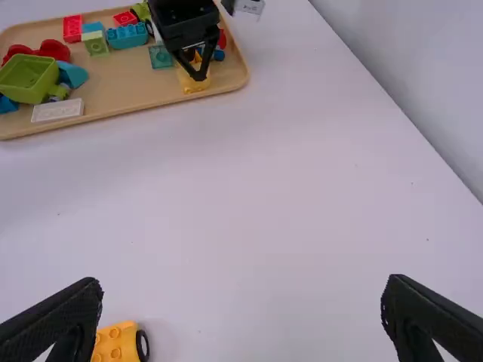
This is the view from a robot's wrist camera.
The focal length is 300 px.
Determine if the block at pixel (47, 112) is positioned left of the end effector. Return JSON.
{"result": true}
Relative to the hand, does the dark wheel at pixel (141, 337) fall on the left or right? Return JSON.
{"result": "left"}
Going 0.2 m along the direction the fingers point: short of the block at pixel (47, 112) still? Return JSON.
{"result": true}
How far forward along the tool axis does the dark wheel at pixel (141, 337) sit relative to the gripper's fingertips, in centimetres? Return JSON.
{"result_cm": 11.1}
